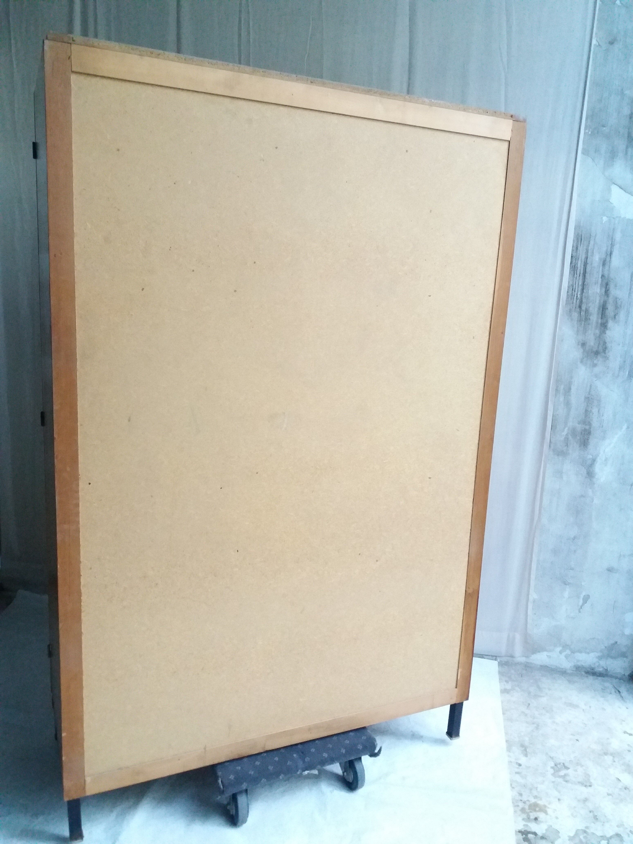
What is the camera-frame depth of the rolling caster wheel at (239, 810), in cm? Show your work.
Edge pixels: (236, 792), (239, 826)
Actual size across the view ≈ 9.2 cm
Size in pixels = √((239 − 236)² + (826 − 792)²) = 34 px
Focal length ≈ 680 px
Distance from the camera = focal length × actual size ÷ size in pixels = 680 × 9.2 ÷ 34 = 184.0 cm
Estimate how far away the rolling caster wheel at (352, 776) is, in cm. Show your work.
Edge pixels: (349, 759), (357, 789)
Actual size across the view ≈ 9.0 cm
Size in pixels = √((357 − 349)² + (789 − 759)²) = 31 px
Distance from the camera = focal length × actual size ÷ size in pixels = 680 × 9.0 ÷ 31 = 197.4 cm
